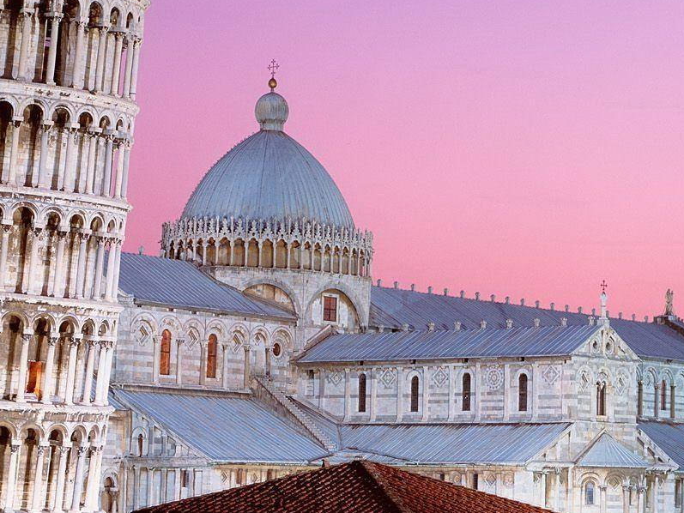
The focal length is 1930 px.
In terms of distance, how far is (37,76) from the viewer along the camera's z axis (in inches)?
2515

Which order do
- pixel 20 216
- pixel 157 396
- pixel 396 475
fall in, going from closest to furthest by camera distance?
pixel 396 475 → pixel 20 216 → pixel 157 396

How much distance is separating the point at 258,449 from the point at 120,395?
19.3 feet

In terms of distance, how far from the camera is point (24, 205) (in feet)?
206

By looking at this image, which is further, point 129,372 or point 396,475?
point 129,372

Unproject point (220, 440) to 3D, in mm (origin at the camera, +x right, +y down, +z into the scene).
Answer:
(-4659, 7056, 74938)

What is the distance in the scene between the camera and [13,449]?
204 feet

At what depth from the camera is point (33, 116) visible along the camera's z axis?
63620 millimetres

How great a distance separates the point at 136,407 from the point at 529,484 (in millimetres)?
15174

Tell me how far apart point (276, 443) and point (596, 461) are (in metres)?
12.9

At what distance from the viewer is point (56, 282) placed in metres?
63.8

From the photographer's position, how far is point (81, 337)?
64.4 meters

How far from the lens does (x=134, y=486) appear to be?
2836 inches

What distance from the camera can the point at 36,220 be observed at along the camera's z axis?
6304 centimetres

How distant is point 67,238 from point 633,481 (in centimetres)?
2620

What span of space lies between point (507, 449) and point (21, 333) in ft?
70.5

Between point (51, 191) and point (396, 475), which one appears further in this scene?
point (51, 191)

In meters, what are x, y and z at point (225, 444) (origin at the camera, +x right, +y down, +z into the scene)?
(-4.44, 7.19, 74.62)

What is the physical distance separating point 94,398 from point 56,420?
2239 mm

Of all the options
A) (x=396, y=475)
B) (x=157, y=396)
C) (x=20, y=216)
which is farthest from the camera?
(x=157, y=396)

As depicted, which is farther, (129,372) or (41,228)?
(129,372)

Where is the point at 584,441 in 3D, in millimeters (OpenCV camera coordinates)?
(9583, 7330, 76509)

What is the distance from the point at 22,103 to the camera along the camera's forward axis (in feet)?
206
